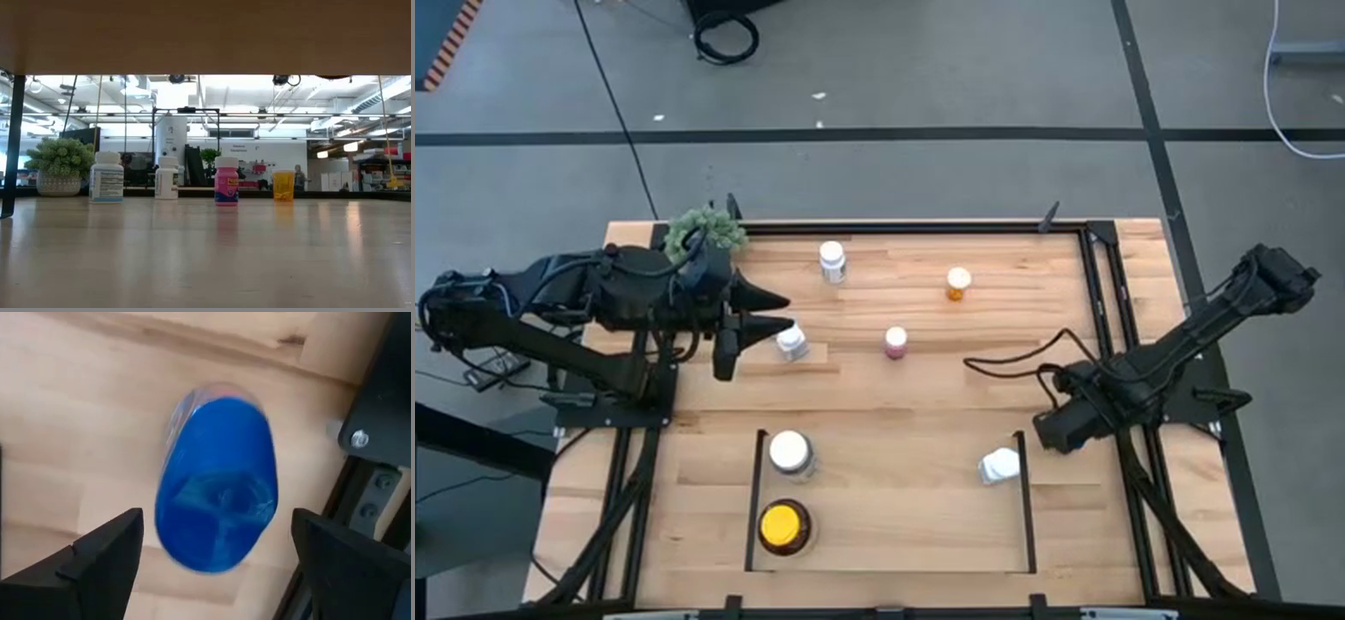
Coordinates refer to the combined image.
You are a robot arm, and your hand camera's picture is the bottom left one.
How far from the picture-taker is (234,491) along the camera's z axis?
90 millimetres

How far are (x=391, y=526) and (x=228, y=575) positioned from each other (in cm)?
11.8

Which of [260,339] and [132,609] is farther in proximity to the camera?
[132,609]

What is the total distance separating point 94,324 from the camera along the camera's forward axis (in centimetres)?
15.1

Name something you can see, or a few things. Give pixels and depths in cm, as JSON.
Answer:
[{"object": "blue bottle", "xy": [216, 485], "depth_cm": 8.9}]

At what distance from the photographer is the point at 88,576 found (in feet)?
0.203

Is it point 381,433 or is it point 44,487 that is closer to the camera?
point 381,433

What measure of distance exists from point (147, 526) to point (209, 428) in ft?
0.398

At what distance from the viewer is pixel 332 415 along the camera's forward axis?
0.596 ft

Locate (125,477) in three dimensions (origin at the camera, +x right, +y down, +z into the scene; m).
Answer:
(-0.051, 0.007, 0.182)

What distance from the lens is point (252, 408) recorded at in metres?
0.105

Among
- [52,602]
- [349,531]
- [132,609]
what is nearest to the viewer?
[52,602]

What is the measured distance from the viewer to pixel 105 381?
0.528 ft

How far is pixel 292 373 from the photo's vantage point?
170 millimetres

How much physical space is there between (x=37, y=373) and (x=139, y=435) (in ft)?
0.214

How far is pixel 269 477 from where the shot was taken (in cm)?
9.2

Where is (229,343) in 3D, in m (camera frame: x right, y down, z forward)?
(0.013, -0.068, 0.161)

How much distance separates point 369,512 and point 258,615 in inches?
4.95
